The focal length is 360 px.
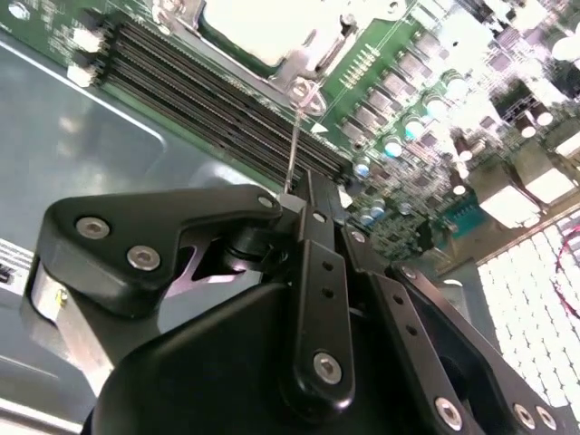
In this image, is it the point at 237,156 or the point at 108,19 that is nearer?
the point at 108,19

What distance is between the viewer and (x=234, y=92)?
0.614 ft

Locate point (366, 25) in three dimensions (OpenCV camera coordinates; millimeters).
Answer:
(34, -82, 155)

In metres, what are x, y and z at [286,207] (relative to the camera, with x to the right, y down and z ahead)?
(-0.001, -0.002, 0.123)

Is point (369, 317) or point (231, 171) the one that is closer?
point (369, 317)

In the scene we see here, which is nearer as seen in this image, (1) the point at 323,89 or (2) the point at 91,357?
(2) the point at 91,357

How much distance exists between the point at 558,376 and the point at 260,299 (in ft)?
0.427

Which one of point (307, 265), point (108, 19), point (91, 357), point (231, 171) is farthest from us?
point (231, 171)

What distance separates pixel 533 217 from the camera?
176 mm

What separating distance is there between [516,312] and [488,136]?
0.087 meters

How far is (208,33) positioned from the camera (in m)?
0.164

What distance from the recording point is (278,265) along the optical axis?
0.356 ft

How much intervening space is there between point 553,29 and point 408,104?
0.063 m

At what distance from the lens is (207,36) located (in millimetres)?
165

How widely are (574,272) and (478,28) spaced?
111 millimetres

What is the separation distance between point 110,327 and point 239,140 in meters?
0.153

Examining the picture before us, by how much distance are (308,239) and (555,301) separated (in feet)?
0.398

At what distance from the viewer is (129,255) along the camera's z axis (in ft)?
0.231

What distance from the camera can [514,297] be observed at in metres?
0.167

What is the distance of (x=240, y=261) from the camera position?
109 millimetres

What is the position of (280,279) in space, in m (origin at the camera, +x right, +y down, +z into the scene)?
(-0.002, 0.018, 0.098)

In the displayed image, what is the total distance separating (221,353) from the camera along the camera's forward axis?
0.064 m

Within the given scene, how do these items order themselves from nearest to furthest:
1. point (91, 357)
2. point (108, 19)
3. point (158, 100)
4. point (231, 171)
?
1. point (91, 357)
2. point (108, 19)
3. point (158, 100)
4. point (231, 171)
